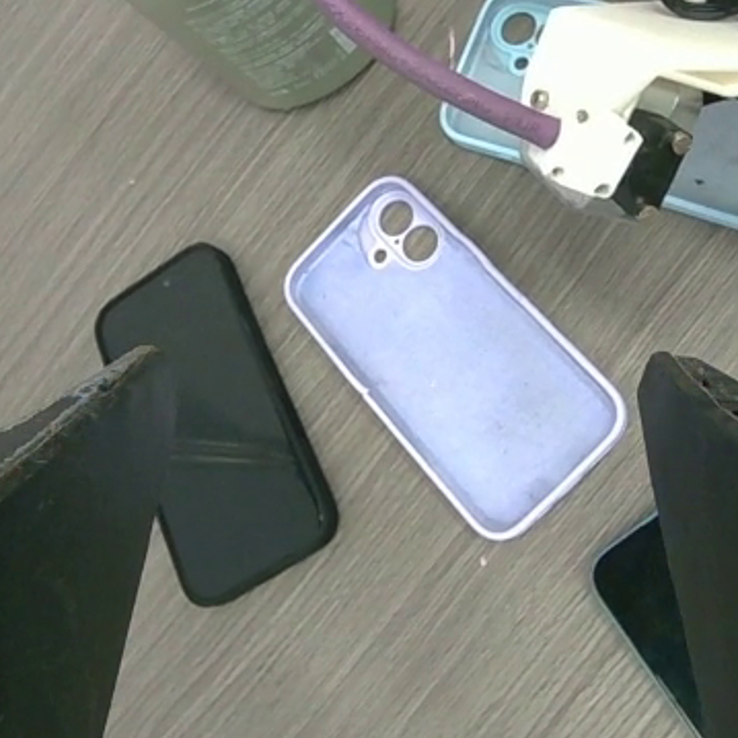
In reality, the lilac case is 7.7 cm wide.
The physical length of the lilac case comes to roughly 15.3 cm.
The distance from the black phone near column 247, row 500 to the lilac case near column 490, row 397 is 11.1 cm.
